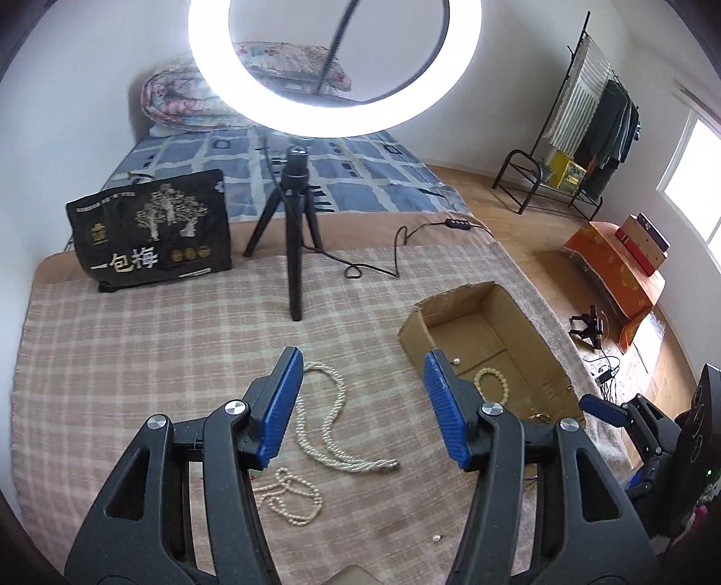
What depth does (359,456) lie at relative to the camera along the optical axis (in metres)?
0.240

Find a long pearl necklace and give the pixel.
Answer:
[327,432]

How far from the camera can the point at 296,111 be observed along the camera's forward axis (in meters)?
0.207

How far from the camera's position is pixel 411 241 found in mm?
499

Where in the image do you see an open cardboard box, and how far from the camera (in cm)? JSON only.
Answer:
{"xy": [509, 311], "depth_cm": 36.3}

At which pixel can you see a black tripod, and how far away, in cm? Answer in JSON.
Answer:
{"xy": [293, 225], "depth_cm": 29.4}

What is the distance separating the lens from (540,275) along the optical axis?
3.817ft

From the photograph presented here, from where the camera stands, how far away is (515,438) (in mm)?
58

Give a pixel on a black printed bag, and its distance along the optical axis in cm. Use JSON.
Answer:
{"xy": [151, 230], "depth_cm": 26.7}

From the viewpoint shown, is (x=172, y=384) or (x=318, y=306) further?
(x=318, y=306)

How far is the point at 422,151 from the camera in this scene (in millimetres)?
1663

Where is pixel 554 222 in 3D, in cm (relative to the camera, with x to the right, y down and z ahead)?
(151.0, -49.1, 176.1)

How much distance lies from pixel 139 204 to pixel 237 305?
0.599 feet

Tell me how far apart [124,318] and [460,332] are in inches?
18.11

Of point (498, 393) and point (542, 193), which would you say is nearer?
point (498, 393)

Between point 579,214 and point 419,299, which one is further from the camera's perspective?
point 579,214

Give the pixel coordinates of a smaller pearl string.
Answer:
[293, 497]

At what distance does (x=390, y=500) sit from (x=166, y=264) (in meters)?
0.381

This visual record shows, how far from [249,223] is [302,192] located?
0.614 ft

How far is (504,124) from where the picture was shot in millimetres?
1605

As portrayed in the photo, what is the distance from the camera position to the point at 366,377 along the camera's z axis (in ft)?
0.994

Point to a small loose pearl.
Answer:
[436, 538]

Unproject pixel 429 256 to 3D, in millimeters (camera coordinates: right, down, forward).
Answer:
(119, -50, 480)
